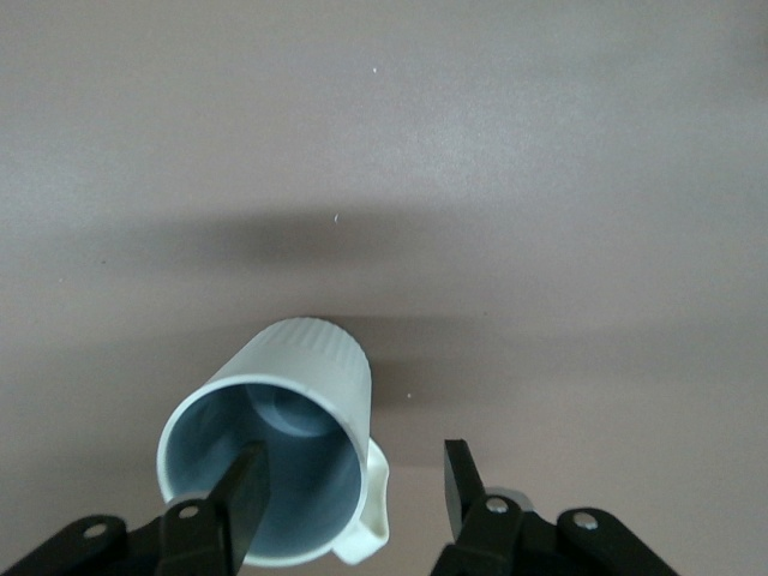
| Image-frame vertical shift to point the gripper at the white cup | Down. |
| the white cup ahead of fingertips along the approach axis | 5.7 centimetres. |
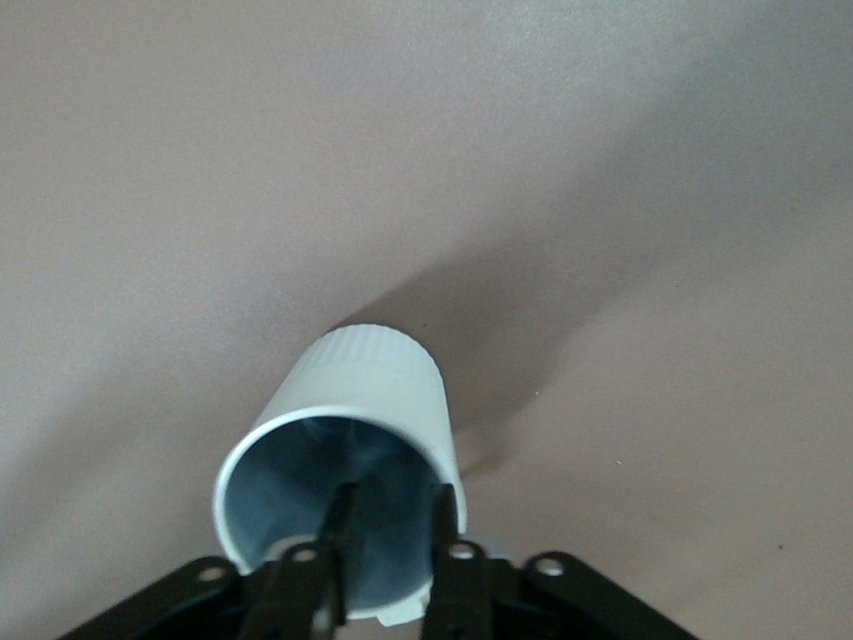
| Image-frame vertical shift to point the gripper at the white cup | Up. |
